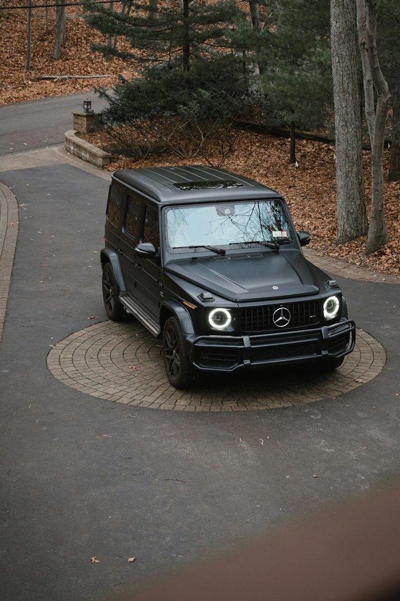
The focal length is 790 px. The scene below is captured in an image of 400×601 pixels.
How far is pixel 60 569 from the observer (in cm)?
551

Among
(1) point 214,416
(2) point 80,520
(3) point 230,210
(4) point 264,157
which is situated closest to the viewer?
(2) point 80,520

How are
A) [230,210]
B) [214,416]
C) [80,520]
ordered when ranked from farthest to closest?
[230,210] > [214,416] > [80,520]

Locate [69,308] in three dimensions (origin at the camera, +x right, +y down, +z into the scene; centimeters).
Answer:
(-187, 12, 1148)

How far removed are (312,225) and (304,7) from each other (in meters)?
6.89

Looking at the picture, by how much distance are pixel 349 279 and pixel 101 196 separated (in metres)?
9.18

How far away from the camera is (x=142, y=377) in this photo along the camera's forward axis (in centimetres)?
903

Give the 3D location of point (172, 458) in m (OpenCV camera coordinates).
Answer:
(-0.24, 1.40, 7.09)

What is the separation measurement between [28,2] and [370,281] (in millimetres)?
37813

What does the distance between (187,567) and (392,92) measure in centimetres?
2075

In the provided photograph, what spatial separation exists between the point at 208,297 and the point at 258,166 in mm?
17309

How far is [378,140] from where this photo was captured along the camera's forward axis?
14413 mm

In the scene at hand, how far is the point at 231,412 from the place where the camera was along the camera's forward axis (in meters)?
8.03

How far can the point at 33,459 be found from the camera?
23.3 ft

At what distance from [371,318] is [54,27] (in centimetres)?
3991

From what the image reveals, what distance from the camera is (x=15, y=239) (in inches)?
620

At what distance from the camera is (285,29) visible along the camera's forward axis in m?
22.0

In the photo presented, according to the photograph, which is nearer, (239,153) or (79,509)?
(79,509)

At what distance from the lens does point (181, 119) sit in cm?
2607

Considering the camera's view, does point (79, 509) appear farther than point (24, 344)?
No

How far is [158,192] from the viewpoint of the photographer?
9.64m

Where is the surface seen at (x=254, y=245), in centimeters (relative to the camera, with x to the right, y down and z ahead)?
(63, -63, 914)
